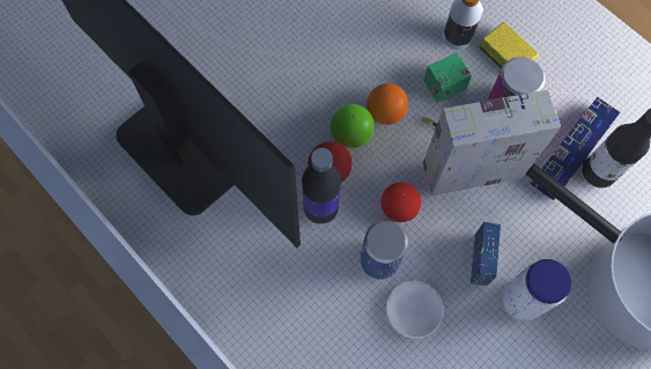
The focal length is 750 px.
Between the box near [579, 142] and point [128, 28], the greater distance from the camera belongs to the box near [579, 142].
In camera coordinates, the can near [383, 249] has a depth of 3.7 feet.
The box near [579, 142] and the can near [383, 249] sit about 1.4 feet from each other.
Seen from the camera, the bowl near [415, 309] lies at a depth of 4.0 feet.
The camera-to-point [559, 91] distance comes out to 4.4 feet.
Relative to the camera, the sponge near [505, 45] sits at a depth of 4.4 feet.
